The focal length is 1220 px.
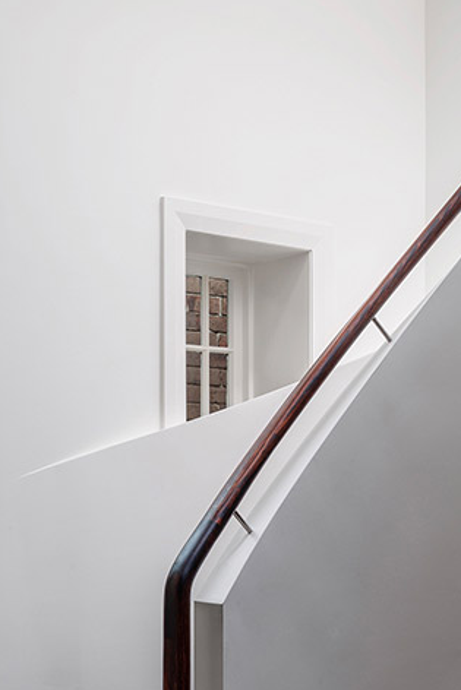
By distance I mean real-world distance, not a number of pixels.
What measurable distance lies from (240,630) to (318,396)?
158 centimetres

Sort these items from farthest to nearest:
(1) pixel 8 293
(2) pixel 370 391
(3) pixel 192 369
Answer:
(3) pixel 192 369, (1) pixel 8 293, (2) pixel 370 391

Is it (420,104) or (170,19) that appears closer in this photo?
(170,19)

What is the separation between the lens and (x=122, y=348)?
4718mm

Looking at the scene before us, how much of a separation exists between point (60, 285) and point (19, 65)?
0.82 meters

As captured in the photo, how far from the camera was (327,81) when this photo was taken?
5577 mm

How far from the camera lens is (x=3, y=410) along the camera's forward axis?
4387 mm

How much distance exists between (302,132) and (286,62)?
31cm

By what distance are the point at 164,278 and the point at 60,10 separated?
1.07 meters

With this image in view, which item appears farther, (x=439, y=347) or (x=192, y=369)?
(x=192, y=369)

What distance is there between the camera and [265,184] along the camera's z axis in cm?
531

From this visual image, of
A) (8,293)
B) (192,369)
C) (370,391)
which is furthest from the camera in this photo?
(192,369)

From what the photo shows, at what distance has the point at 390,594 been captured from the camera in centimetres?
358

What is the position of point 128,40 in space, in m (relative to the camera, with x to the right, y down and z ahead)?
(-0.40, -1.19, 4.88)

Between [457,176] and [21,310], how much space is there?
236 cm

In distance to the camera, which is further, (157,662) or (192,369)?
(192,369)

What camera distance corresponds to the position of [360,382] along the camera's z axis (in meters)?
3.63

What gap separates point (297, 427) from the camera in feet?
16.0

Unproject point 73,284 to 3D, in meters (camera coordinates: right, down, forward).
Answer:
(-0.59, -0.23, 4.60)

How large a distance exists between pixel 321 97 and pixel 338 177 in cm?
36

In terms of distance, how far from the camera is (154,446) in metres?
4.70

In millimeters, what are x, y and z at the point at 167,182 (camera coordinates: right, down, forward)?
(-252, -652, 4945)

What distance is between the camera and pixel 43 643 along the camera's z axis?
4381 mm
